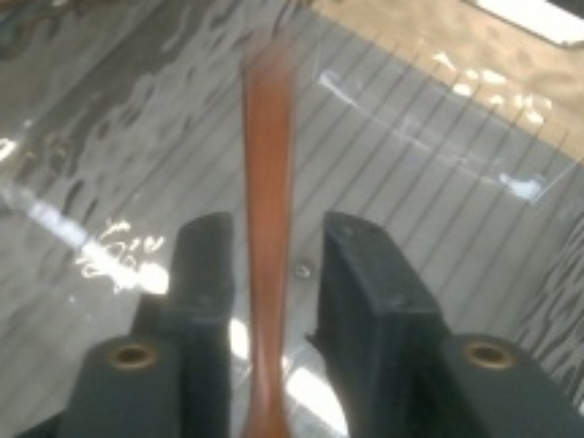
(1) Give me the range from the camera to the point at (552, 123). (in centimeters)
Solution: 26.3 centimeters
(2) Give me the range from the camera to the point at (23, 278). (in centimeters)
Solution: 19.8 centimeters
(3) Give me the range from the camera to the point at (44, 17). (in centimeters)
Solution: 18.1 centimeters
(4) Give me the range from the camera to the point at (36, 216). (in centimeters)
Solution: 19.0 centimeters
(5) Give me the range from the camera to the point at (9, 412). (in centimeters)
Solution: 19.3 centimeters
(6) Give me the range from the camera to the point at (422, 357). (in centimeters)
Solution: 7.2 centimeters
